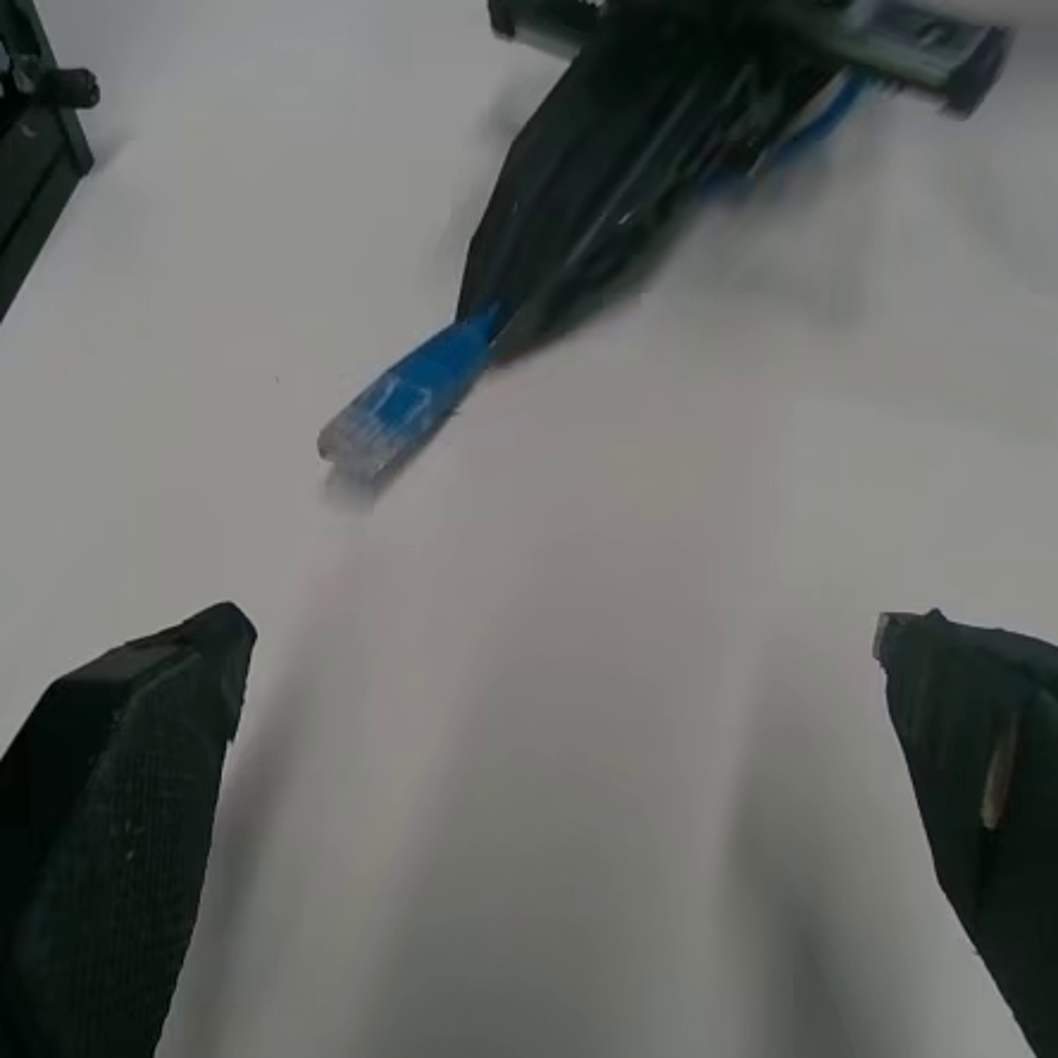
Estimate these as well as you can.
The held plug measures 0.6 inches across.
